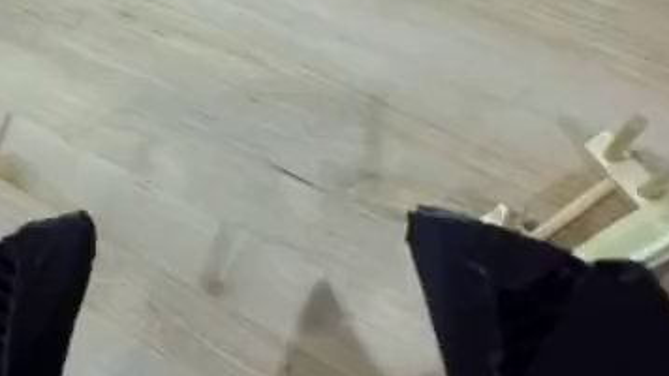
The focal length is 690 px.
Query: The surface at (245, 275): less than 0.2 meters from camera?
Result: No
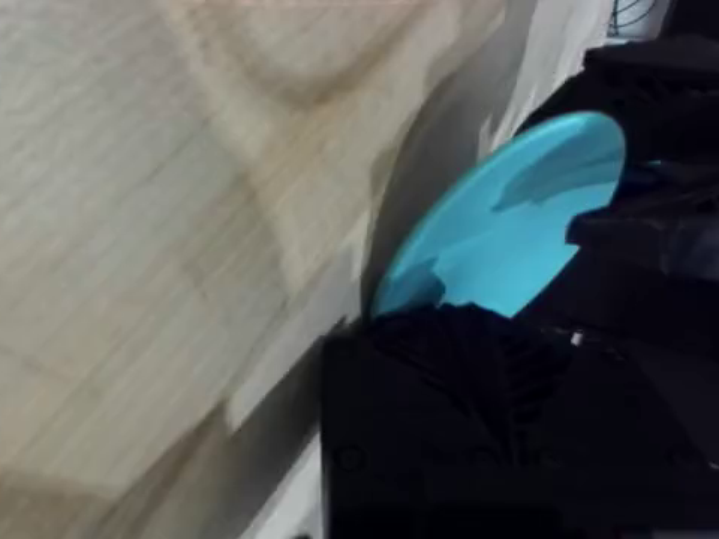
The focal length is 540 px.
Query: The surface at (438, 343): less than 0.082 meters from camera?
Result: No
